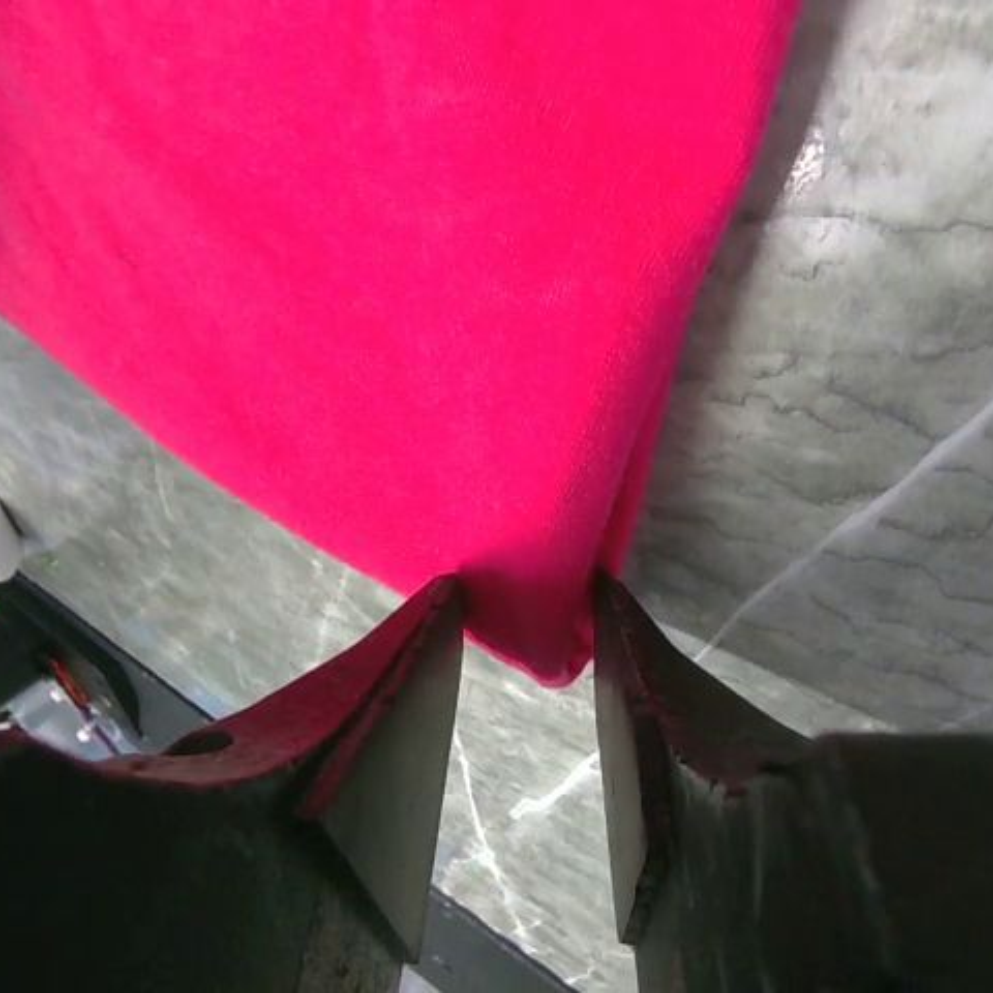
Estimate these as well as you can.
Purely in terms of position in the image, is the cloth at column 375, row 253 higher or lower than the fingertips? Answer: higher
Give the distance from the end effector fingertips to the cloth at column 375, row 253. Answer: approximately 6.4 cm
